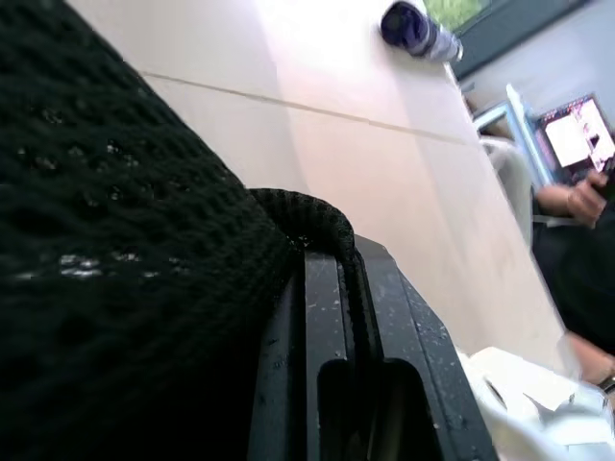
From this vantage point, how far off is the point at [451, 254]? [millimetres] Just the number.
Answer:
354
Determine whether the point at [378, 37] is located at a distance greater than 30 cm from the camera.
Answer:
Yep.
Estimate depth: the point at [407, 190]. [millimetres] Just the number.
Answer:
337
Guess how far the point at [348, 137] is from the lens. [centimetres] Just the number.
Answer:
29.3
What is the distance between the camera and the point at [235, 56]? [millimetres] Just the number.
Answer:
229
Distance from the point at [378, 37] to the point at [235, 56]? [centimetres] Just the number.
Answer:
24.5
